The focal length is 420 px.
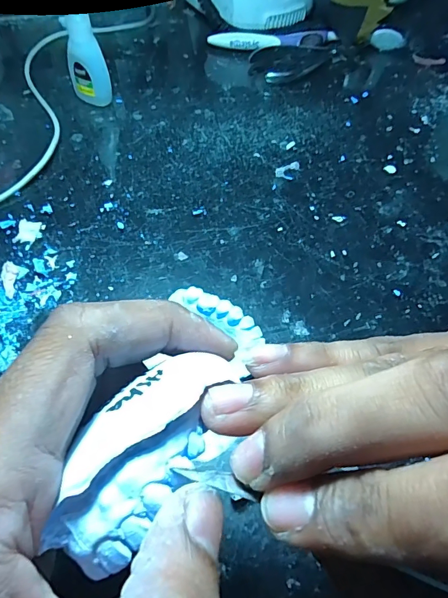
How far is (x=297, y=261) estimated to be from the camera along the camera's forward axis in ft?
0.902

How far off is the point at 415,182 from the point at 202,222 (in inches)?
6.48

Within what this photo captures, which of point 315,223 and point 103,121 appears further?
point 103,121

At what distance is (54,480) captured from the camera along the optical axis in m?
0.096

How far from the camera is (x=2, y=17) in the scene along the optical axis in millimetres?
410

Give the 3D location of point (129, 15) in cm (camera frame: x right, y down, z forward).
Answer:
(-9.4, -28.4, 42.5)

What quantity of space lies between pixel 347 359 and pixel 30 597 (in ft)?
0.316

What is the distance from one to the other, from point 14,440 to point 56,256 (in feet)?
0.638

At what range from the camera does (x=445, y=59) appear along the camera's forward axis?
40.3cm

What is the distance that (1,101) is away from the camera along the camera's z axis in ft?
1.140

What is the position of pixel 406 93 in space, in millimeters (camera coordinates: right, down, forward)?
(164, -184, 379)

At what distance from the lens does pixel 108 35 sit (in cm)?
40.2

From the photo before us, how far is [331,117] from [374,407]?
0.329 meters

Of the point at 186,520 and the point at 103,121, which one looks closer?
the point at 186,520

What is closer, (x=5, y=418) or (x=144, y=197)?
(x=5, y=418)

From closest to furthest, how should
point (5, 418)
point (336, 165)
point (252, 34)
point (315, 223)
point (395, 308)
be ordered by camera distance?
1. point (5, 418)
2. point (395, 308)
3. point (315, 223)
4. point (336, 165)
5. point (252, 34)

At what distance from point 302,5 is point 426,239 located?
0.912ft

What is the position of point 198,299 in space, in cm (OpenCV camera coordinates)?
(-1.3, 0.0, 22.7)

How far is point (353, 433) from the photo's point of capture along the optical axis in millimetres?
86

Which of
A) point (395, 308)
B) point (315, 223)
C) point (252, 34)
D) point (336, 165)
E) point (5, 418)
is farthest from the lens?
point (252, 34)

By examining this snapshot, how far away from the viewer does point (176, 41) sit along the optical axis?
40.6cm

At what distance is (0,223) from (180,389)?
0.227m

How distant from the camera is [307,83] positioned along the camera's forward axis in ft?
1.251
